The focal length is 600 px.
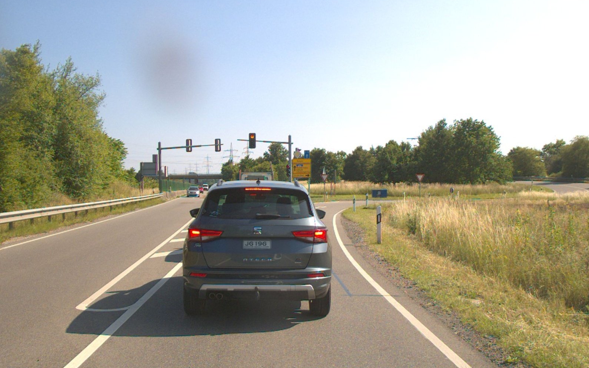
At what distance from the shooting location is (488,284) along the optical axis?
10133mm

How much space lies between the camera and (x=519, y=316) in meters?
7.25

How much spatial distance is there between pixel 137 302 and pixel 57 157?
32000 millimetres

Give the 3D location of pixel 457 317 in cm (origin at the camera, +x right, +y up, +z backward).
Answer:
(201, -157, -741)

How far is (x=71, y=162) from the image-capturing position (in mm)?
36012

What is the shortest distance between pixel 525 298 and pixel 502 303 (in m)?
1.33

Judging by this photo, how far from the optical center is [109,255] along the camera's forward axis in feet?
44.0

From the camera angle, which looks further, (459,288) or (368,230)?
(368,230)

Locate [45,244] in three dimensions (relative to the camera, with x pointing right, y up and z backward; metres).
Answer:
(-6.64, -1.55, -15.80)

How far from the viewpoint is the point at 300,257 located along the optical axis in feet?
21.8

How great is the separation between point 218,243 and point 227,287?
478 mm

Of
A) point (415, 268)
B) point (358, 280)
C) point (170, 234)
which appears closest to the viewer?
point (358, 280)

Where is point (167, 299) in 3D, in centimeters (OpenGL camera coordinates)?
(-173, -151, -810)

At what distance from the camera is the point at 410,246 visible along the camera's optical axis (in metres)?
16.5

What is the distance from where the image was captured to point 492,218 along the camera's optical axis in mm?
16500

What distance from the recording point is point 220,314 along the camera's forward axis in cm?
696

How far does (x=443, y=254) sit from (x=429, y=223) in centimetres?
333

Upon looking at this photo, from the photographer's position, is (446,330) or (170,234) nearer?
(446,330)

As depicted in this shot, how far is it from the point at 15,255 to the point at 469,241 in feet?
34.8

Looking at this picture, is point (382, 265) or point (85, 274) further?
point (382, 265)

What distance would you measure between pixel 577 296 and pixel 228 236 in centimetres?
558

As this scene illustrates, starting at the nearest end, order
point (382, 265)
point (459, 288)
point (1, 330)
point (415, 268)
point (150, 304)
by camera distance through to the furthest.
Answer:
point (1, 330) → point (150, 304) → point (459, 288) → point (415, 268) → point (382, 265)

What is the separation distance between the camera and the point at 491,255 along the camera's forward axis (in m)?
12.4
